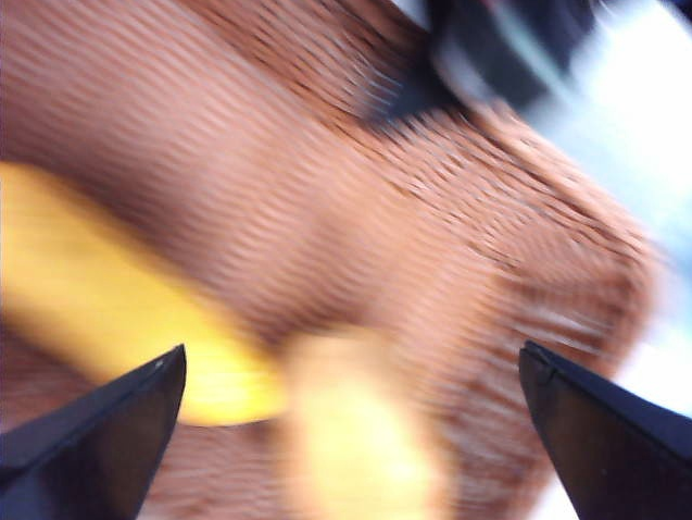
Operator: Using depth, how far is the yellow corn chunk at pixel x=97, y=314 from point x=164, y=188?
Robot: about 60 mm
Operator: So how far is point x=677, y=434 from point x=21, y=431?
Robot: about 114 mm
Operator: What depth would a depth sensor at the camera report for point x=21, y=431?
Robot: about 88 mm
Operator: So how far away from us is the yellow corn chunk at pixel x=97, y=314 in this picture?
Robot: about 195 mm
